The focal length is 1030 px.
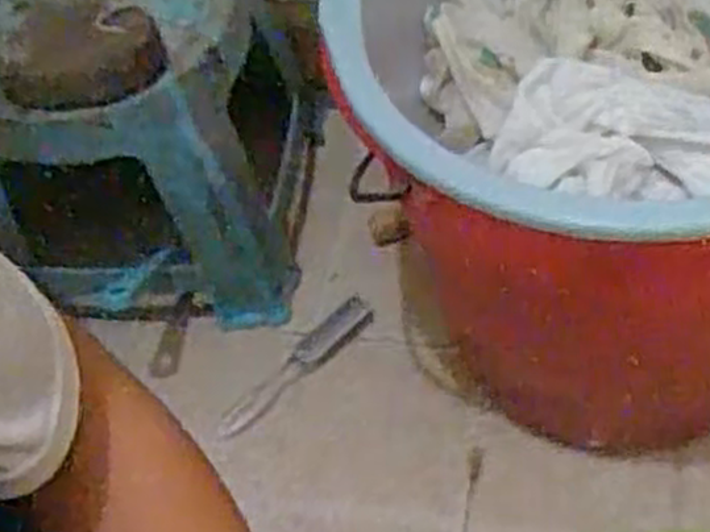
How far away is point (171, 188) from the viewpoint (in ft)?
2.626

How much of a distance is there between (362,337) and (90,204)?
0.242m

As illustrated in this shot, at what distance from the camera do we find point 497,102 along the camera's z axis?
0.650 meters

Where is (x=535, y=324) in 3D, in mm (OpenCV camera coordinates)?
(159, 51, 894)

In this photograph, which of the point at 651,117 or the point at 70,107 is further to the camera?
the point at 70,107

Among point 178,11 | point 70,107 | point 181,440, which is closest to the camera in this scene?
point 181,440

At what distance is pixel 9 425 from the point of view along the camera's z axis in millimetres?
349

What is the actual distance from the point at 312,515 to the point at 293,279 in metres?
0.202

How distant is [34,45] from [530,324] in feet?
1.511

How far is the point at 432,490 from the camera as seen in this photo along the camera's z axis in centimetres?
75.4

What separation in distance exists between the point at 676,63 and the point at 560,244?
0.253m

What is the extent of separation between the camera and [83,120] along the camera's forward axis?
75.5cm

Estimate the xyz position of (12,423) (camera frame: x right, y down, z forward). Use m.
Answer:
(-0.111, 0.051, 0.350)

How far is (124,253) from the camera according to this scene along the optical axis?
84.1 centimetres

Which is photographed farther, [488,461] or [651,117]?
[488,461]

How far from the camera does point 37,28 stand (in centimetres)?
78.0

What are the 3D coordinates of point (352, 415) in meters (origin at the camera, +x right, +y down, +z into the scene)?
(-0.001, 0.117, 0.821)

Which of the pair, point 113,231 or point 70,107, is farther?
point 113,231

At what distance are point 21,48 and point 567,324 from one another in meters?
0.496

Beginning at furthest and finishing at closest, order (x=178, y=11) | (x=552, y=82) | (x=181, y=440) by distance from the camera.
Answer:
(x=178, y=11) > (x=552, y=82) > (x=181, y=440)

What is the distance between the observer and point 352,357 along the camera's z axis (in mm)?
855

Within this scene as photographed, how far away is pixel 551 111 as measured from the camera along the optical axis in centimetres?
58.1
